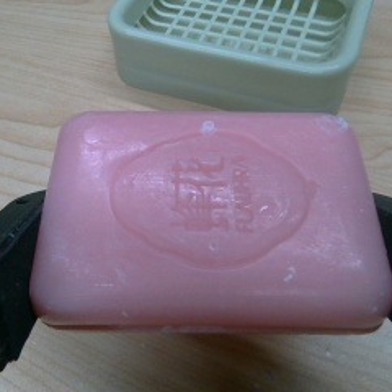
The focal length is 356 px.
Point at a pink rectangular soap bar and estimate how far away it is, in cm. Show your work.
Pixel: (213, 221)
Opposite edges: (44, 220), (378, 223)
Size in pixels = sqrt((378 - 44)^2 + (223 - 220)^2) = 334 px
True size ≈ 7.2 cm
Depth = focal length * true size / size in pixels = 356 * 7.2 / 334 = 7.7 cm
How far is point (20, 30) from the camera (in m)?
0.232
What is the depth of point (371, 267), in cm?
7.0
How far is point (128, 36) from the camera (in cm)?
16.8
